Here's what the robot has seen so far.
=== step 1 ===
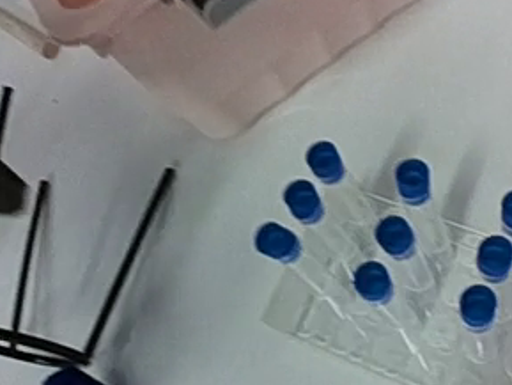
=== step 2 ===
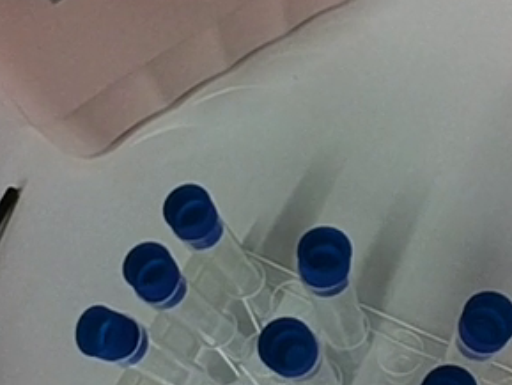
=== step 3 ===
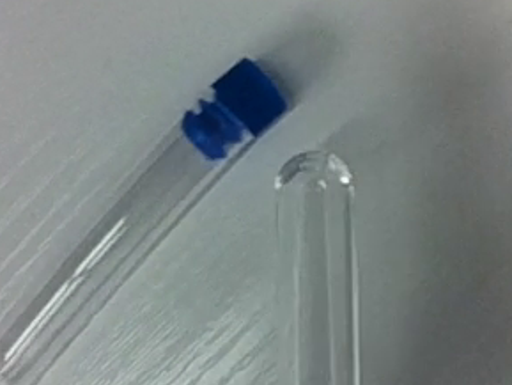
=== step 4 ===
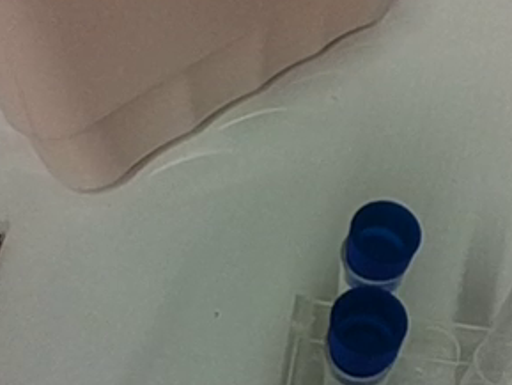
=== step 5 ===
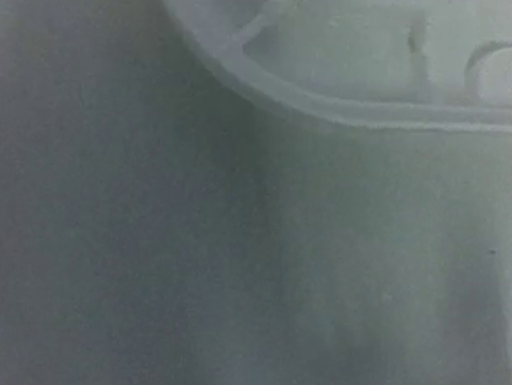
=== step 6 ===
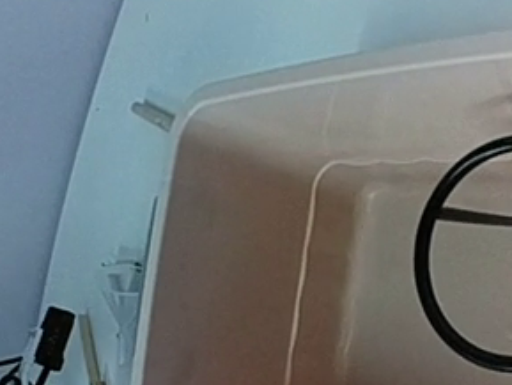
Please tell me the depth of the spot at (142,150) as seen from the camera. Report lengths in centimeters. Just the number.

65.8

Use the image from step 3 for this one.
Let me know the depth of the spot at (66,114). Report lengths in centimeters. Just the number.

11.9

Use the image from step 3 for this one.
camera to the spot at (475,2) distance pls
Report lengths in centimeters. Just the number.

11.3

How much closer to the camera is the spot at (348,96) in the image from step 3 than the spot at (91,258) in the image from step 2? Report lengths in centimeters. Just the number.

14.0

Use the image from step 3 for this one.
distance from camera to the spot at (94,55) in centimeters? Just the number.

11.9

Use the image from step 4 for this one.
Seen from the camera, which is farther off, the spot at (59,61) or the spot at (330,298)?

spot at (330,298)

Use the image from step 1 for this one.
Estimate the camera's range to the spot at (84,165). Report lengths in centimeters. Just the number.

40.9

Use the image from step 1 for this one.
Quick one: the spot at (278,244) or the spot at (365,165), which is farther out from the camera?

spot at (365,165)

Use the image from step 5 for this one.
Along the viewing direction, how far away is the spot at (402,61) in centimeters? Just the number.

9.3

